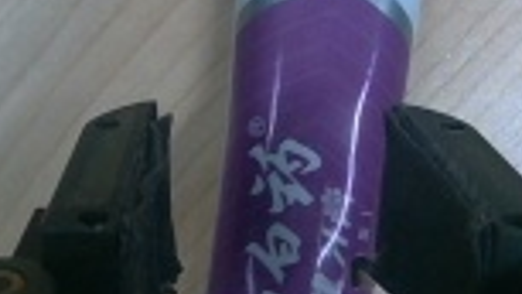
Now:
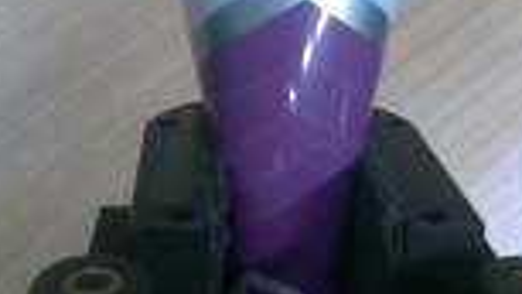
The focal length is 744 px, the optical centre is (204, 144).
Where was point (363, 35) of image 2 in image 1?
moved
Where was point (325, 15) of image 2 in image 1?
moved
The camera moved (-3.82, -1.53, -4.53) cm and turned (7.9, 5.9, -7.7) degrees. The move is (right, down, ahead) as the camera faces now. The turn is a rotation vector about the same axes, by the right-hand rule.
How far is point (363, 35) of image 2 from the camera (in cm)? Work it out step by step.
Match in image 1: it moved, so can't triangulate
Depth ≈ 7.9 cm
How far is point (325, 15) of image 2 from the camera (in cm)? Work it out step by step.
Match in image 1: it moved, so can't triangulate
Depth ≈ 7.7 cm
